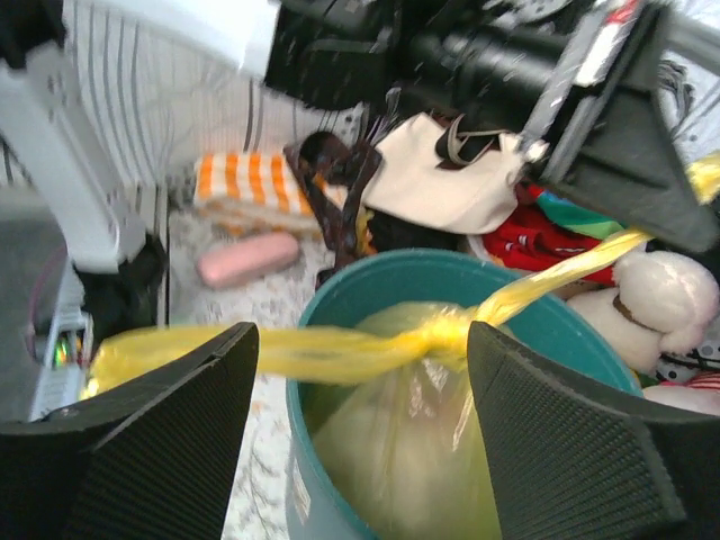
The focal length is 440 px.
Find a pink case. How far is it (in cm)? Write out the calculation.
Location: (248, 259)
Endpoints: (201, 276), (298, 243)
Size in pixels = sqrt((298 - 201)^2 + (276 - 243)^2) = 102 px
Actual size: about 15.9 cm
Depth = focal length * actual size / size in pixels = 440 * 15.9 / 102 = 68.6 cm
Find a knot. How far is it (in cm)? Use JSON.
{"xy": [450, 332], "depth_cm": 24.4}
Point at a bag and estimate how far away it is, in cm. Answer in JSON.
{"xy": [416, 450], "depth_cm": 24.2}
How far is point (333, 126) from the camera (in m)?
0.80
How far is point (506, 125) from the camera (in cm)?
26.3
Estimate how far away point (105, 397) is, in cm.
8.5
